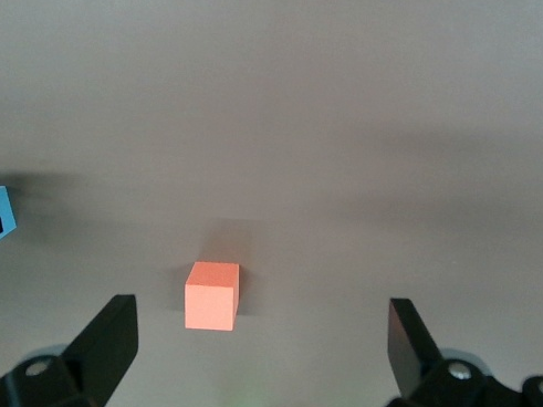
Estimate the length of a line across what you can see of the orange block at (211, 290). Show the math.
Actual span ≈ 8.6 cm
Endpoints: (210, 330), (213, 262)
Span in the image = sqrt((213 - 210)^2 + (330 - 262)^2) = 68 px
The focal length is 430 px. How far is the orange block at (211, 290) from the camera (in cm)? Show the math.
Depth = focal length * actual span / span in the image = 430 * 8.6 / 68 = 54.4 cm
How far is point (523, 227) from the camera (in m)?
0.571
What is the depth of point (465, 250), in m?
0.579
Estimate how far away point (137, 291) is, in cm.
59.3
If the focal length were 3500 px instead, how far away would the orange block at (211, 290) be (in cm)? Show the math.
Depth = focal length * actual span / span in the image = 3500 * 8.6 / 68 = 442.6 cm
